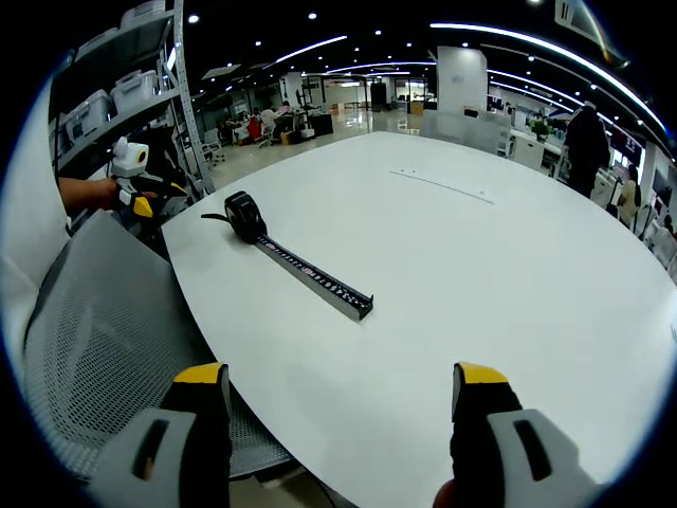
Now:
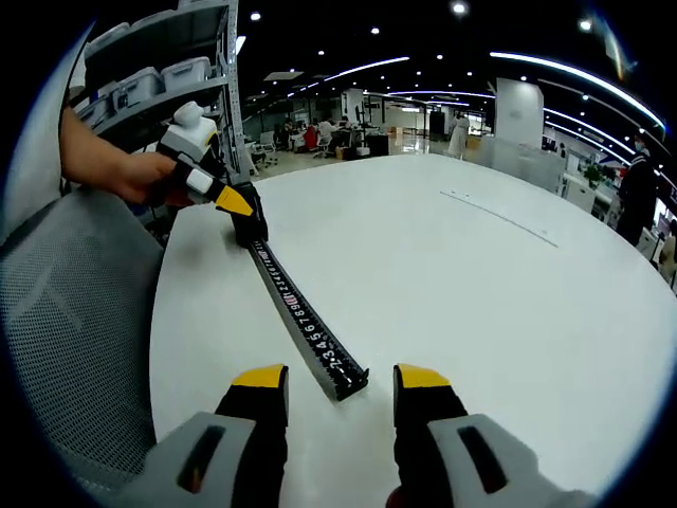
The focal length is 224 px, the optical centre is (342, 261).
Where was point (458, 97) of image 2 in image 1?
[398, 67]
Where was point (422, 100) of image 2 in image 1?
[362, 73]
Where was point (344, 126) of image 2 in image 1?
[286, 111]
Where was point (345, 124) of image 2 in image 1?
[287, 109]
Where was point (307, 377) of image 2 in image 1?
[335, 314]
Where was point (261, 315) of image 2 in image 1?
[288, 287]
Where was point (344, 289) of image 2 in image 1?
[339, 257]
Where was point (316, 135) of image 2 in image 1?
[260, 125]
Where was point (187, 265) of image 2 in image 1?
[201, 269]
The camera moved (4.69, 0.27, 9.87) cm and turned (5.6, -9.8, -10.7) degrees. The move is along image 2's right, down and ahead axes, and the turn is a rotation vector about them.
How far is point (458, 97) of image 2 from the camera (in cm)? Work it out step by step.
Match in image 1: (398, 67)
Lens distortion: too large to triangulate
Estimated depth ≈ 440.9 cm
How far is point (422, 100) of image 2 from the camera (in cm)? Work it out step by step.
Match in image 1: (362, 73)
Lens distortion: too large to triangulate
Estimated depth ≈ 495.5 cm
